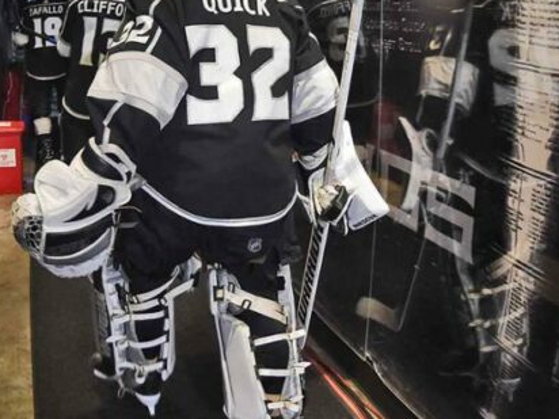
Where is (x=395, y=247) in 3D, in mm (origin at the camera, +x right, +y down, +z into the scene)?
(381, 124, 2298)

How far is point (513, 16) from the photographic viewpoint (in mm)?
1582

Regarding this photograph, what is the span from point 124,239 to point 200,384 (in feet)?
2.65

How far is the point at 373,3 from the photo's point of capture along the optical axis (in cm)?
227

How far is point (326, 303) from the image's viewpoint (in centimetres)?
296

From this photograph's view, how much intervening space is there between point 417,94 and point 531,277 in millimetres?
683

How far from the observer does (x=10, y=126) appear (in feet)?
15.7

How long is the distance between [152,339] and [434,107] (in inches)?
45.4

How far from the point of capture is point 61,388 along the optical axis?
97.8 inches

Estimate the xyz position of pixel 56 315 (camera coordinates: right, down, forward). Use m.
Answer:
(-1.01, 0.48, 3.06)

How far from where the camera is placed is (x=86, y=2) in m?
2.71

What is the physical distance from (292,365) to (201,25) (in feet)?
3.49

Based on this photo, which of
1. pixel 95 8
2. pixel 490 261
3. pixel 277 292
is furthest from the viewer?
pixel 95 8

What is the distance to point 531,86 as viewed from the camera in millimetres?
1551

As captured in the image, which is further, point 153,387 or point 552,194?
point 153,387

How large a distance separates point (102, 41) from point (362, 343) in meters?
1.57

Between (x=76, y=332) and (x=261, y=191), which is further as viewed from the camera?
(x=76, y=332)

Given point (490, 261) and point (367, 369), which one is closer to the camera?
point (490, 261)

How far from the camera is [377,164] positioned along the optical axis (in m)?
2.41

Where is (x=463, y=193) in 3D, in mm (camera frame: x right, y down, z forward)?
(492, -45, 1872)

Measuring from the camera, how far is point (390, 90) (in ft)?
7.38

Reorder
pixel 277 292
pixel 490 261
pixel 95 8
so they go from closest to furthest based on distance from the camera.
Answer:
1. pixel 490 261
2. pixel 277 292
3. pixel 95 8

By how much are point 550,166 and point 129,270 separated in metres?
1.26
